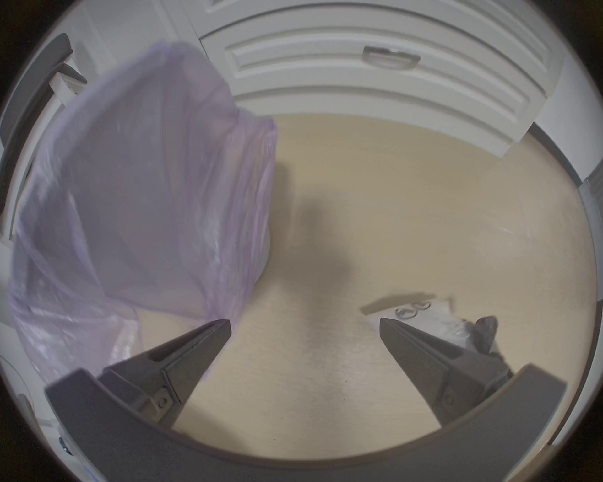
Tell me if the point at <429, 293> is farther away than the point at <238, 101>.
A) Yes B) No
B
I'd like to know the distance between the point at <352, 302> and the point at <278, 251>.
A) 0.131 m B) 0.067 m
A
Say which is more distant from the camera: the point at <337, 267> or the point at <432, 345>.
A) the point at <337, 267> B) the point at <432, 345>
A
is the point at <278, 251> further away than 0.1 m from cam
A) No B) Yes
B
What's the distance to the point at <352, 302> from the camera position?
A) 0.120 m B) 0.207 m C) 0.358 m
B
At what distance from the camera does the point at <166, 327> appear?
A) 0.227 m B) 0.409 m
A
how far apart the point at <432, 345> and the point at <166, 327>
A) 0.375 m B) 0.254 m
A
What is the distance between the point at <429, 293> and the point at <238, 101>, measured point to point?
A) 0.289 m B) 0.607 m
B
